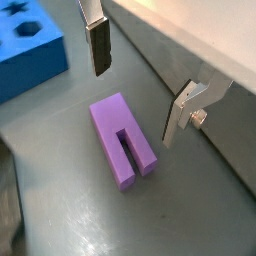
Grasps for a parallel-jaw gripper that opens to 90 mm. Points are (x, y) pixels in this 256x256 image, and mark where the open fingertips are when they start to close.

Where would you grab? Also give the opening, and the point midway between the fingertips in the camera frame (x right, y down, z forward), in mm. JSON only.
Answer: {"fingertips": [[95, 153], [141, 127]], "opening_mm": 75, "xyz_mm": [-7, 12, 222]}

